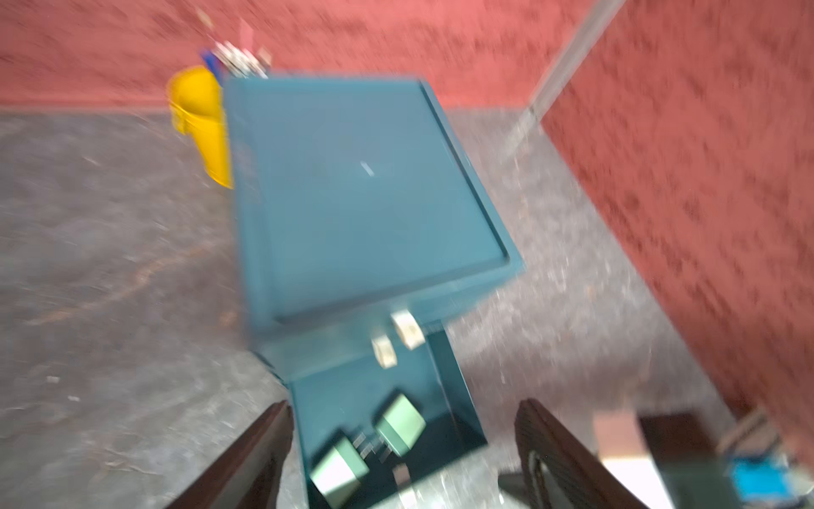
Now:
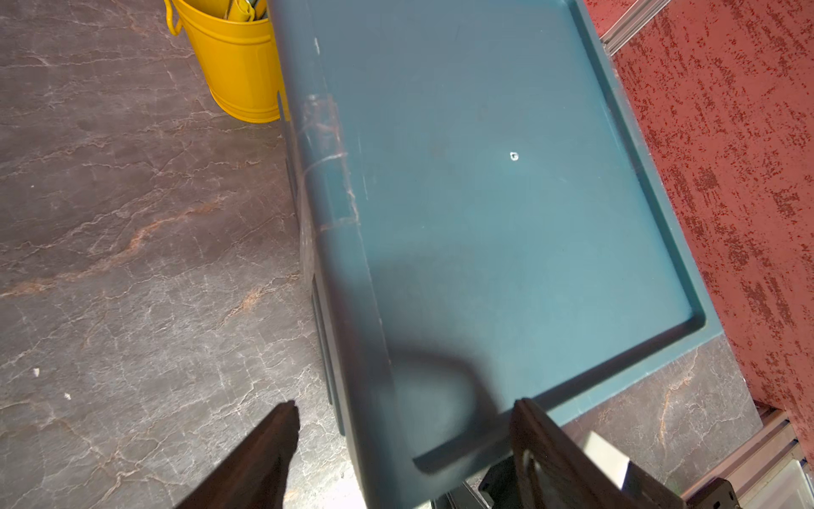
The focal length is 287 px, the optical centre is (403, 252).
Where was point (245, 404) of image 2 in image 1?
[217, 404]
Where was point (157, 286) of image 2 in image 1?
[154, 311]
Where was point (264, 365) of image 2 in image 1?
[235, 371]
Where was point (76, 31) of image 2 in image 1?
[118, 141]
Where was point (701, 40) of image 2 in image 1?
[598, 99]
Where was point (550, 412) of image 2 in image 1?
[371, 303]
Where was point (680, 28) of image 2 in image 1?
[582, 93]
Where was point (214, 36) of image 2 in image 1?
[207, 131]
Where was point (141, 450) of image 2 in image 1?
[126, 443]
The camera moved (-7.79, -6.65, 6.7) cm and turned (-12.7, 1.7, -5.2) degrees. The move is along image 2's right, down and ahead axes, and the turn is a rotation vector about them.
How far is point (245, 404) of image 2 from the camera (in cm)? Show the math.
Match in image 1: (217, 404)
Lens distortion: small, but non-square pixels can throw off triangulation
Estimated depth: about 26.3 cm
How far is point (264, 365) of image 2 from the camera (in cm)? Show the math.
Match in image 1: (235, 371)
Lens distortion: small
Corrected for the turn = (235, 371) rotated by (12.7, -1.7, 5.2) degrees = (227, 288)
Parallax in y = 288 - 365 = -77 px
Pixels from centre = 288 - 252 = 36 px
Depth = (focal length * move down - pixels from centre * move ahead) / parallax = (287 * (-6.65) - 36 * 6.7) / (-77) = (-1908.55 - 241.2) / (-77) = -2149.75 / (-77) = 27.9 cm
